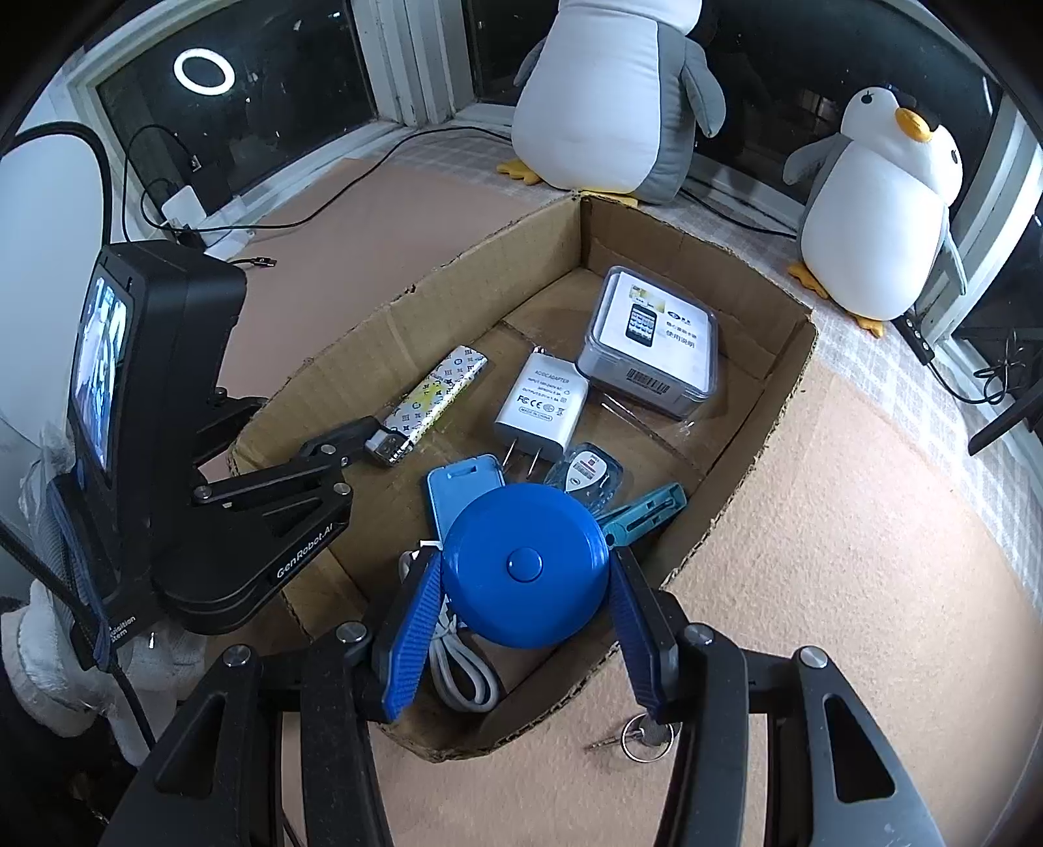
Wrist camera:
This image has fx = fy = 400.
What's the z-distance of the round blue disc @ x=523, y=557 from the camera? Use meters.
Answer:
Approximately 0.110 meters.
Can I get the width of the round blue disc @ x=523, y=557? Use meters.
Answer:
Approximately 0.047 meters.
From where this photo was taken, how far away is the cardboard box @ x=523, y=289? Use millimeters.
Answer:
Approximately 243 millimeters.
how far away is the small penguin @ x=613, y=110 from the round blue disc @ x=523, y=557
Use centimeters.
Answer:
Approximately 34.1 centimeters.
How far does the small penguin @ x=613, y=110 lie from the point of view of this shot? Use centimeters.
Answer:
Approximately 23.4 centimeters.
